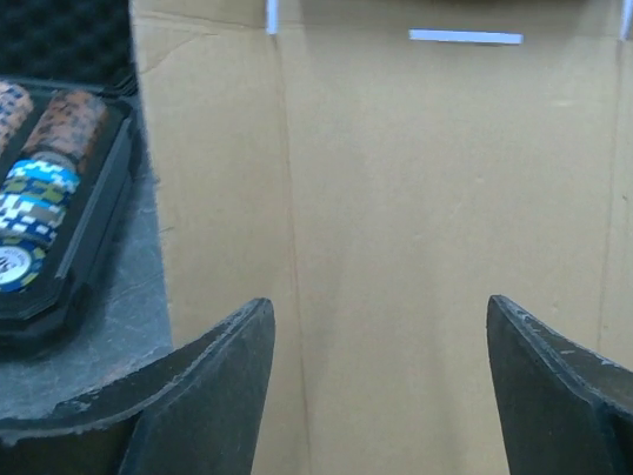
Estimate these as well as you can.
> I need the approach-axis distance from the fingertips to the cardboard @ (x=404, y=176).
about 96mm
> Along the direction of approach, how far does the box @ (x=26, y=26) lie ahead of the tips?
about 297mm
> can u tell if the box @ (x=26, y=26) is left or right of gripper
left
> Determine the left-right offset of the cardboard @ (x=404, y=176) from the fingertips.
right 11mm
